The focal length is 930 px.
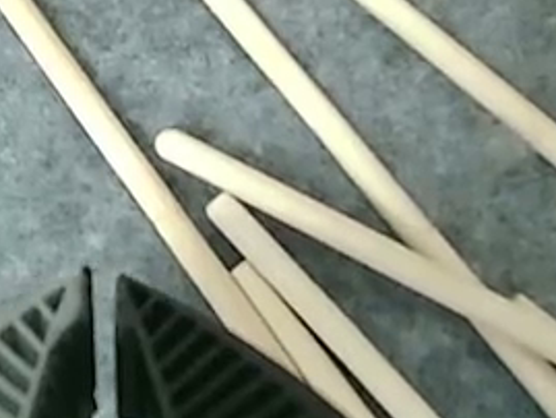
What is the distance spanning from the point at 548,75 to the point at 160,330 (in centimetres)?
9.2

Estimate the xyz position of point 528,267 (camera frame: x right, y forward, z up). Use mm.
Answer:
(43, 168, -10)

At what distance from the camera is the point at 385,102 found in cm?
17.0

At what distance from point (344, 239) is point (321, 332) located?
16 mm

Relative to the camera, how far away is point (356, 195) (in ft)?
0.55

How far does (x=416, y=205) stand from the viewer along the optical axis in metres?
0.17

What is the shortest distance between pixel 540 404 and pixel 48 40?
4.22 inches

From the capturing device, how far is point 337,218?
0.16m

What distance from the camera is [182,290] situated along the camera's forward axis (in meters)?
0.17

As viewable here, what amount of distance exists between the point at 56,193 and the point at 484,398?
0.272 ft

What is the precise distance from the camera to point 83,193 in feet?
0.55

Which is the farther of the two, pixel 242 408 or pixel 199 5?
pixel 199 5

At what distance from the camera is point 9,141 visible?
169 millimetres

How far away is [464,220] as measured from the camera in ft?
0.55

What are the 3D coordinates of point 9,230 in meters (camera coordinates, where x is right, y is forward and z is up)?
(-0.049, 0.168, -0.004)

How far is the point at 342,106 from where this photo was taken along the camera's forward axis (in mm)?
170

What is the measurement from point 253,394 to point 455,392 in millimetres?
71

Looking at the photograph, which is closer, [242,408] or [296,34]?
[242,408]

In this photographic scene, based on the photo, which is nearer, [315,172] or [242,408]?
[242,408]

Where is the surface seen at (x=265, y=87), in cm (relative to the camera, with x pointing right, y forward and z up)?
(-0.2, 17.0, 2.2)

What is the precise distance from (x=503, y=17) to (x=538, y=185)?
0.102ft
